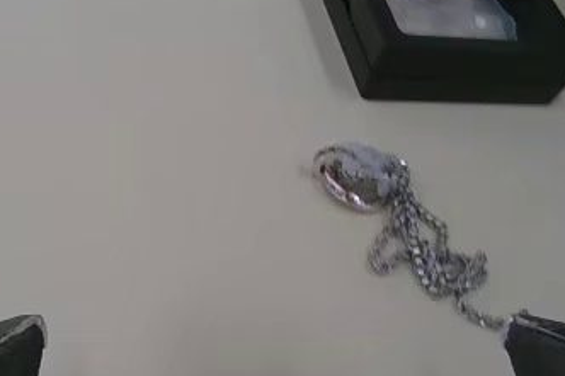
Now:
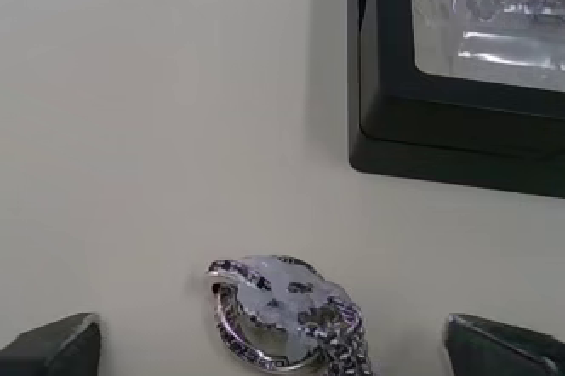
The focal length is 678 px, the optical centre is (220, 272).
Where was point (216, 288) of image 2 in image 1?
[323, 167]
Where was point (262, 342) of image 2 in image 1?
[359, 191]
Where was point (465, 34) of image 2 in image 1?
[408, 12]
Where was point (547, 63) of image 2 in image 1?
[457, 26]
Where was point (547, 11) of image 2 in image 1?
out of view
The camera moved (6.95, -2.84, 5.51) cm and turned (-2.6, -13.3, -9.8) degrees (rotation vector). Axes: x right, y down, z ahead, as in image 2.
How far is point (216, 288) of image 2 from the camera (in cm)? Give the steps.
Same point in image 1: (323, 167)
Lens distortion: small
With the camera's turn undone = (323, 167) rotated by (2.6, 13.3, 9.8) degrees = (515, 162)
Parallax in x = 515 − 216 = 299 px
Pixels from centre = 515 − 220 = 295 px
Depth = (focal length × move right − pixels from centre × move ahead) ÷ parallax = (678 × 6.95 − 295 × 5.51) ÷ 299 = (4712.1 − 1625.45) ÷ 299 = 3086.65 ÷ 299 = 10.3 cm
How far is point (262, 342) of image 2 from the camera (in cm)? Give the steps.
Same point in image 1: (359, 191)
Lens distortion: small
With the camera's turn undone = (359, 191) rotated by (2.6, 13.3, 9.8) degrees = (551, 193)
Parallax in x = 551 − 262 = 289 px
Pixels from centre = 551 − 220 = 331 px
Depth = (focal length × move right − pixels from centre × move ahead) ÷ parallax = (678 × 6.95 − 331 × 5.51) ÷ 289 = (4712.1 − 1823.81) ÷ 289 = 2888.29 ÷ 289 = 10.0 cm
